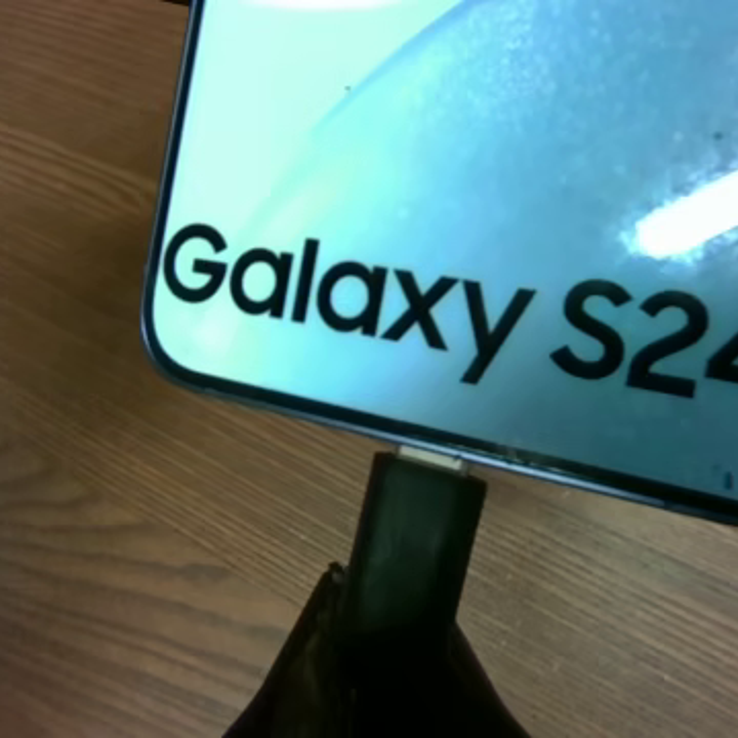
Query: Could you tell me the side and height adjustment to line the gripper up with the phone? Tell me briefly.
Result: 0.015m to the right and 0.058m up, then it's aligned.
